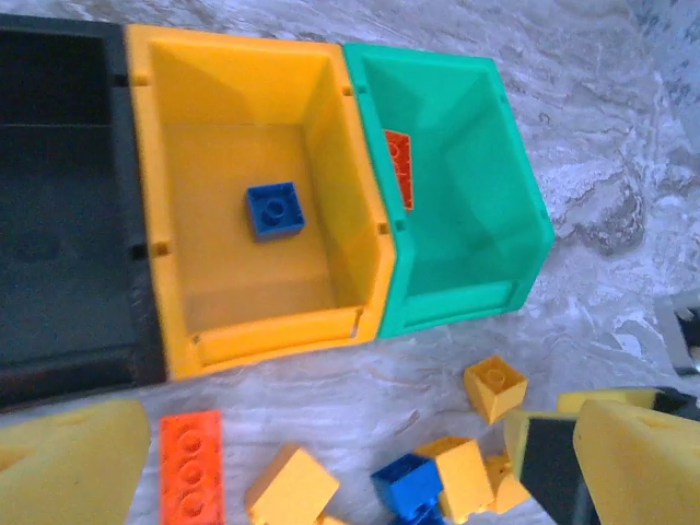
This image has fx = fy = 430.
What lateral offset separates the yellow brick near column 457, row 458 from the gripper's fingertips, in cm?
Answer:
Right: 6.1 cm
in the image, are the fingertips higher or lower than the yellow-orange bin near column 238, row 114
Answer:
Lower
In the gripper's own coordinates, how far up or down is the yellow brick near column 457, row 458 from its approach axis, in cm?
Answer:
Down: 15.3 cm
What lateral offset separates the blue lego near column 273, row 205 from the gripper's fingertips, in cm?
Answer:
Left: 5.7 cm
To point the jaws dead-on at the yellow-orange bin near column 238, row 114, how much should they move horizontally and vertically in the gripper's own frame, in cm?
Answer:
Left: 8.4 cm and up: 3.7 cm
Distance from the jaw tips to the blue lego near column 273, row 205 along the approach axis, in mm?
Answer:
~201 mm
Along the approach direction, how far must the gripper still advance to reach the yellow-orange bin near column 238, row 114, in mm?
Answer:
~239 mm
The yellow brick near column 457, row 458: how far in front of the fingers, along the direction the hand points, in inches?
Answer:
~4.7 in
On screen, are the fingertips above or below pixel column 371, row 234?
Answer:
Below
